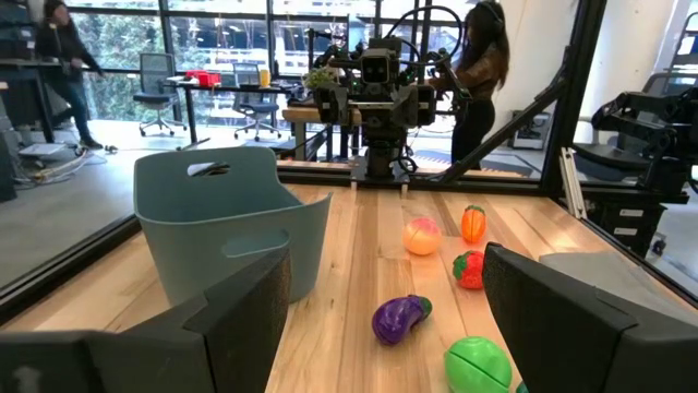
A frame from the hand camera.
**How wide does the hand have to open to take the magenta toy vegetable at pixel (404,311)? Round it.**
My estimate is 3 cm.

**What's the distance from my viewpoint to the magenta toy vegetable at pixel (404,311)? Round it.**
34 cm.

